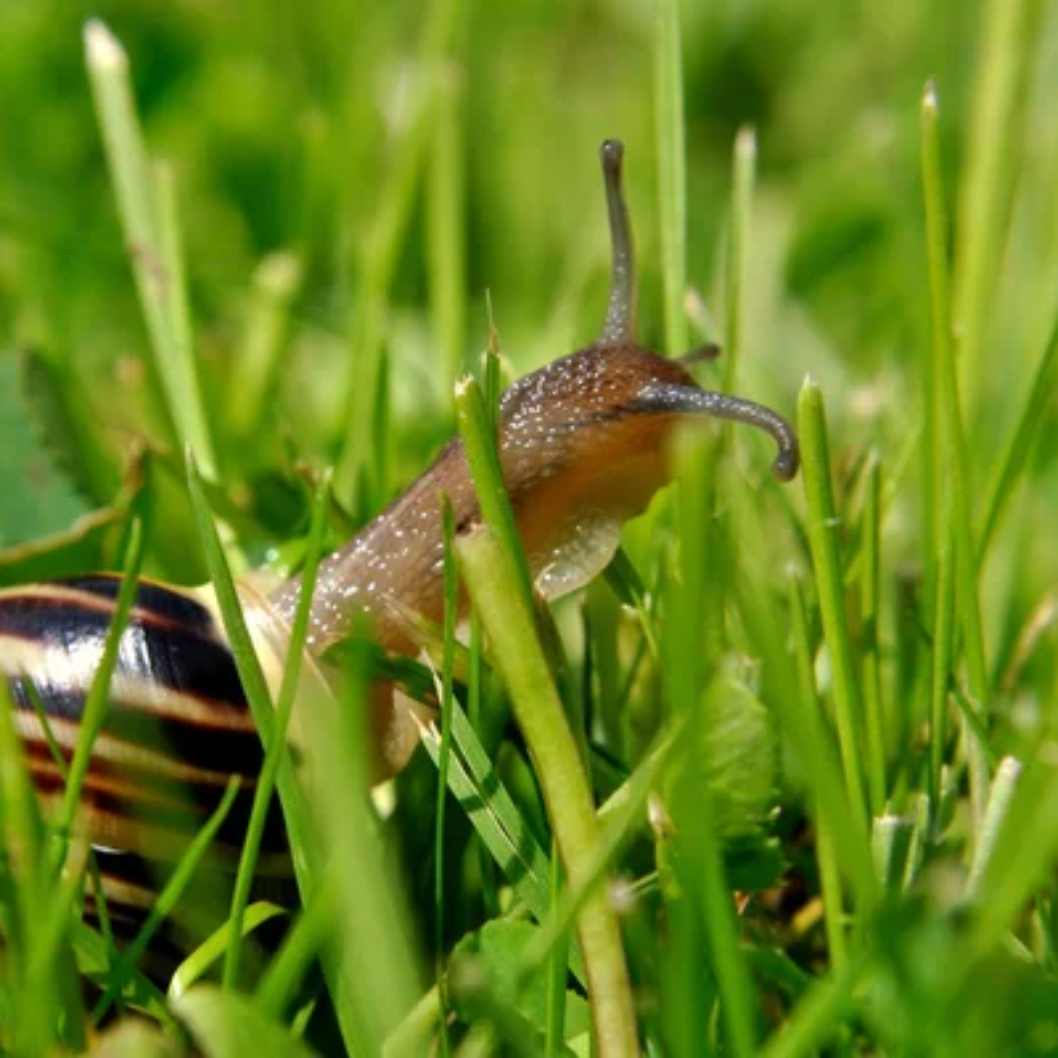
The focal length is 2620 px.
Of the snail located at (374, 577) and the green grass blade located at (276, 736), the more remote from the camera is the snail.
